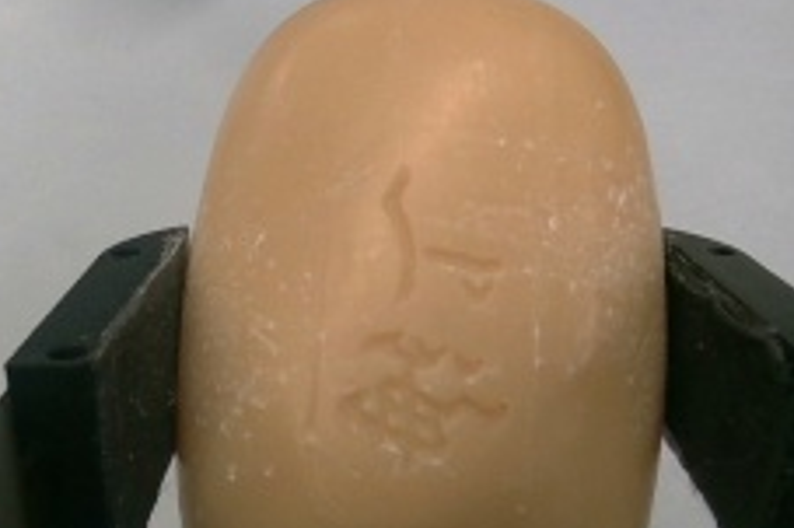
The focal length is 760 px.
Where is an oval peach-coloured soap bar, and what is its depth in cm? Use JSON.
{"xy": [424, 312], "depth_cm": 7.6}
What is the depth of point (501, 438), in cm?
7.5
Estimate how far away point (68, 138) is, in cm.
20.5
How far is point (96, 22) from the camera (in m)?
0.214
